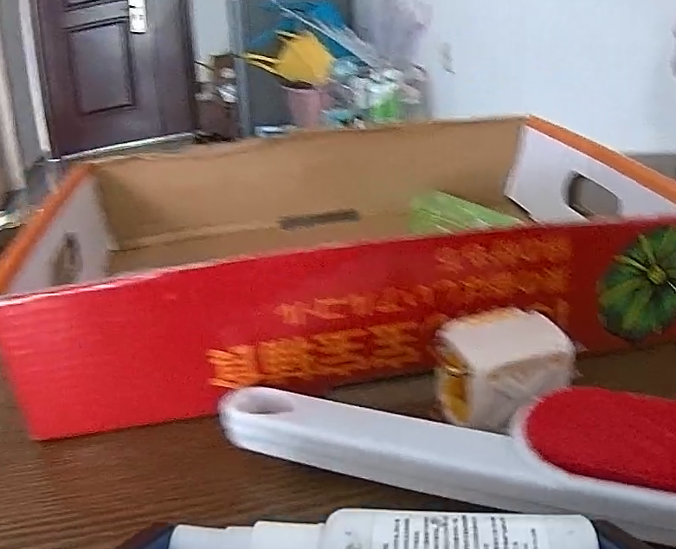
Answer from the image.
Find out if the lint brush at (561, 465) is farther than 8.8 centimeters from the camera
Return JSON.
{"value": true}
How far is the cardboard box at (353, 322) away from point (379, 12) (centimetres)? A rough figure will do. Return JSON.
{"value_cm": 251}
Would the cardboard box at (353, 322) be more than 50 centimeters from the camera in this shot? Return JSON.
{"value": false}
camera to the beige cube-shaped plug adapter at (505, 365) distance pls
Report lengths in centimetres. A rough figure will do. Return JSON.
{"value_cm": 22}
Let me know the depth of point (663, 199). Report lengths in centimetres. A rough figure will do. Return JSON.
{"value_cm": 31}
